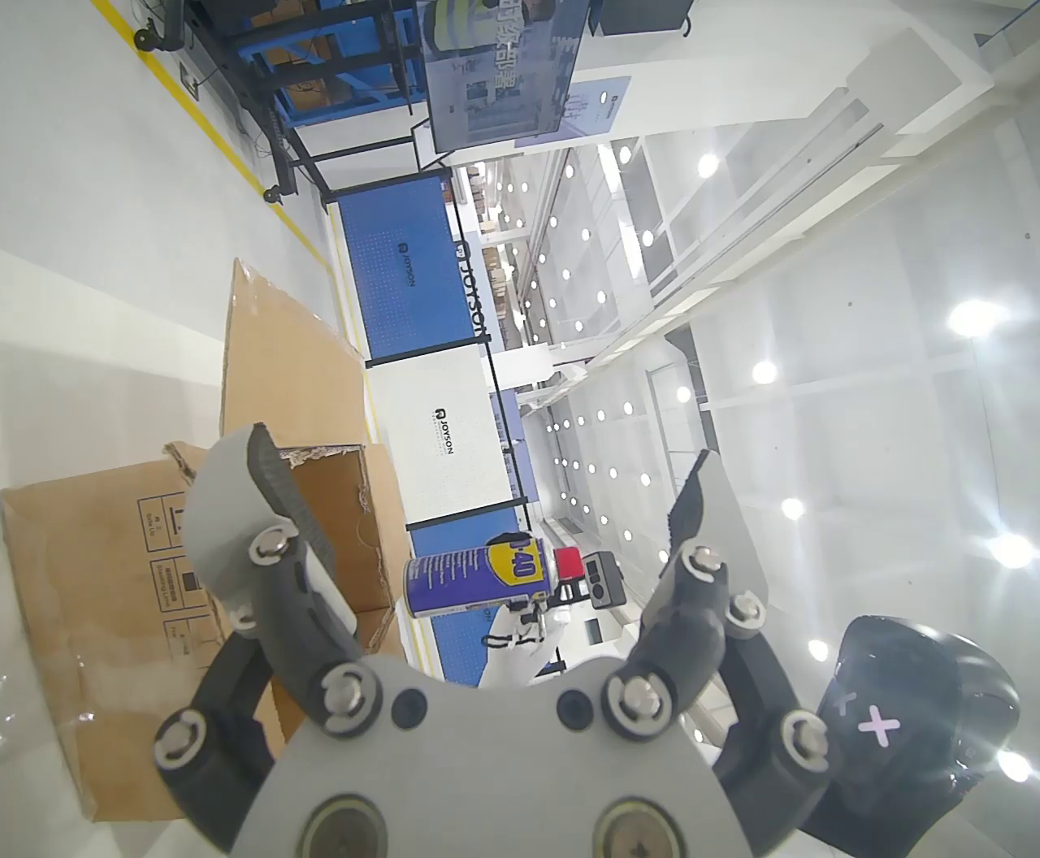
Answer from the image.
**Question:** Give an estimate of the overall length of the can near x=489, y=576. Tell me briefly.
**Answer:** 160 mm.

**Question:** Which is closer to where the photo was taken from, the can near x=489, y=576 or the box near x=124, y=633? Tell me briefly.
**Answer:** The box.

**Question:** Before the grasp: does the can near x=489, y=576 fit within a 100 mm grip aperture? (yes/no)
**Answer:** yes

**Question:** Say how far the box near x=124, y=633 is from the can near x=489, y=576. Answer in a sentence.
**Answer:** That's roughly 293 mm.

